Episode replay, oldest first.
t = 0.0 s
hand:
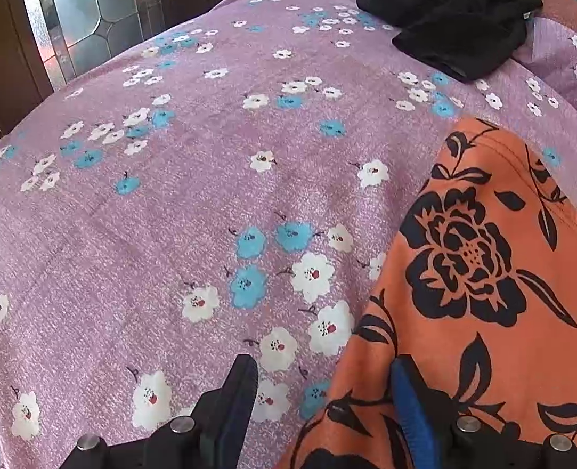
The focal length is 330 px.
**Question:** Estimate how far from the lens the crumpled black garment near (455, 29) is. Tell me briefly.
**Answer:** Around 0.330 m.

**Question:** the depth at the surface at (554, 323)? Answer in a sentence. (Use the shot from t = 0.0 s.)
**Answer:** It's about 0.118 m away.

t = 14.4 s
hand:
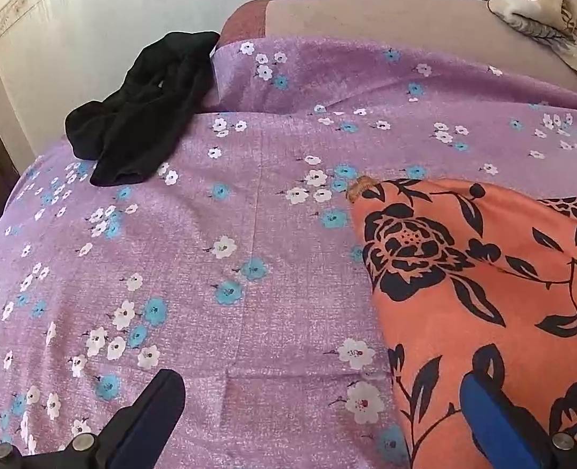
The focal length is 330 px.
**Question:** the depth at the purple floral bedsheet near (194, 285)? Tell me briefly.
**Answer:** Around 0.251 m.

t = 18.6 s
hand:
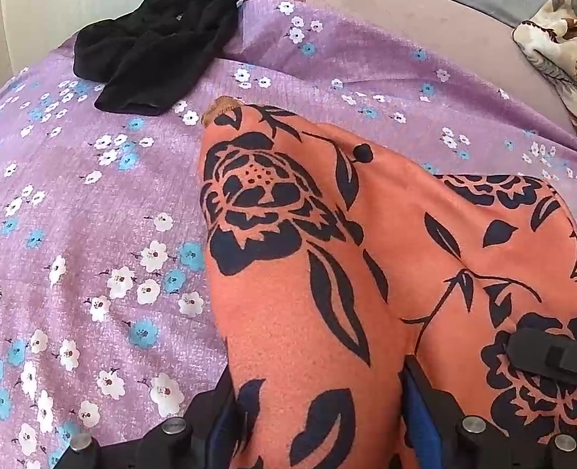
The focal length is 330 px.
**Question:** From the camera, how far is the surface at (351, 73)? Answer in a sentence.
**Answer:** The surface at (351, 73) sits about 0.477 m away.

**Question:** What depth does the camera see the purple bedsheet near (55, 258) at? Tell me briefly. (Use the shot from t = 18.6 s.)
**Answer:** 0.221 m or so.

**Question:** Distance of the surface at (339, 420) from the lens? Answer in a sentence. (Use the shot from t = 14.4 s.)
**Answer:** I'd estimate 0.149 m.

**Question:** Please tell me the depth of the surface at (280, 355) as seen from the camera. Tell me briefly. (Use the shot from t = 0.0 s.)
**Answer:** Approximately 0.138 m.

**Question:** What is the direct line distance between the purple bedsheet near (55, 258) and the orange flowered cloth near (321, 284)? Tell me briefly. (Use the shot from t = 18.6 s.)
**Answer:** Roughly 0.241 m.

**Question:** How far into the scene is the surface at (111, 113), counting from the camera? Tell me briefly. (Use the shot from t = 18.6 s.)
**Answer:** Depth: 0.369 m.

